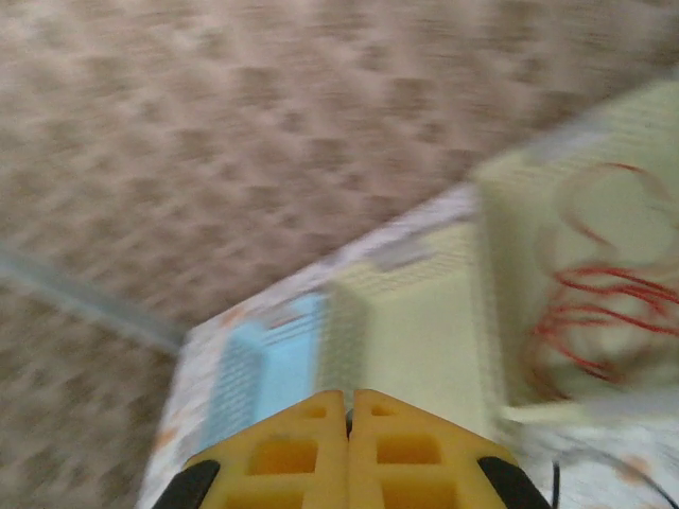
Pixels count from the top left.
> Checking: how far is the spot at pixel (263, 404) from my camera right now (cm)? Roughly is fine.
About 66 cm from the camera.
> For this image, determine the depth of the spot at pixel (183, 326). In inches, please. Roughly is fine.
Approximately 40 in.
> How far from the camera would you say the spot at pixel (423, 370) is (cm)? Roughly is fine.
I'd estimate 49 cm.
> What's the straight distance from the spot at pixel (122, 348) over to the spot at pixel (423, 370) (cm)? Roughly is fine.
Around 73 cm.
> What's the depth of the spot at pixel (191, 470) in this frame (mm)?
About 61 mm.
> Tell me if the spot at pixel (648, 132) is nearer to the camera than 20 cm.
Nope.
